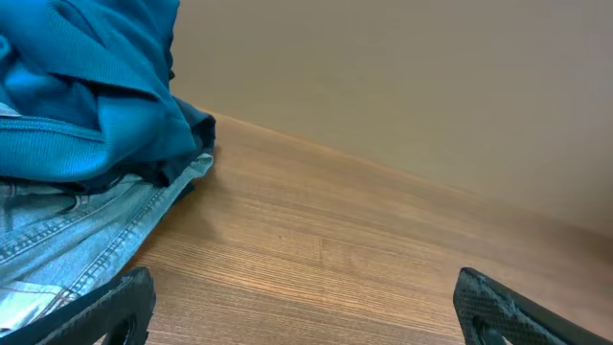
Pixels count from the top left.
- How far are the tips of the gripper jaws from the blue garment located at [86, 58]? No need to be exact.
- approx. 208 millimeters
